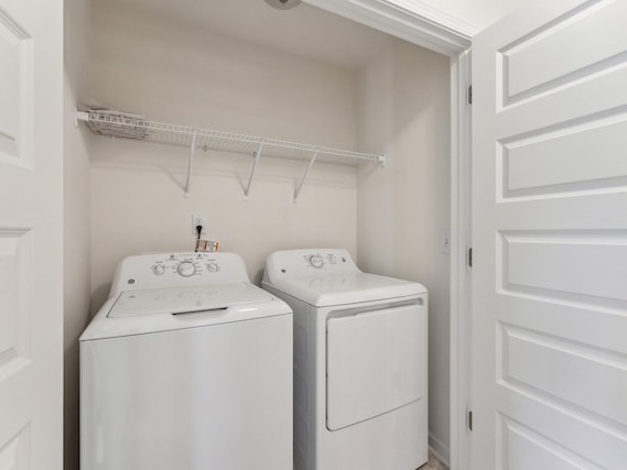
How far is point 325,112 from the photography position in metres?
2.27

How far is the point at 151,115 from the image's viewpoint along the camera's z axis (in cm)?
166

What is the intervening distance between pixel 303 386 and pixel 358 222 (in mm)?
1347

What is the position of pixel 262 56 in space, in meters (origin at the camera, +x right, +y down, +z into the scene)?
(-0.36, -1.25, 2.01)

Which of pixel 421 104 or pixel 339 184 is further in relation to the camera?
pixel 339 184

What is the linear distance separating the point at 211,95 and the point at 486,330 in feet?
6.60

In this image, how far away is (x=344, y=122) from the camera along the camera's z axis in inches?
92.9

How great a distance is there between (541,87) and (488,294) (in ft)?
2.74

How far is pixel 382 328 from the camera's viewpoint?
142cm

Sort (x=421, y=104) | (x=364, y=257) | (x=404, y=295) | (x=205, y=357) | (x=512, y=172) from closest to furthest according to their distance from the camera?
(x=205, y=357)
(x=512, y=172)
(x=404, y=295)
(x=421, y=104)
(x=364, y=257)

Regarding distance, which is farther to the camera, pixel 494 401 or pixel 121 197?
pixel 121 197

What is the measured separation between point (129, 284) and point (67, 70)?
36.9 inches

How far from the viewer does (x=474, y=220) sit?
1364 millimetres

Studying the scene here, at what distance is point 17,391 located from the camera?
21.5 inches

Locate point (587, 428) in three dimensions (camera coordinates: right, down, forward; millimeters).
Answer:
(914, 649, 1017)

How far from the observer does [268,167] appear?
6.63 feet

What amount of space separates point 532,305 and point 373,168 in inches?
53.6

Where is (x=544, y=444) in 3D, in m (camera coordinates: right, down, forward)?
(0.86, 0.79, 1.13)

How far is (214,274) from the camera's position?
5.18ft

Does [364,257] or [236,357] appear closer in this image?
[236,357]

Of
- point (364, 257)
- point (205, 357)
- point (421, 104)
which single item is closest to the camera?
point (205, 357)

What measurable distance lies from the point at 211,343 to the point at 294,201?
50.6 inches

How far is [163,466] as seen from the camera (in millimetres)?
959
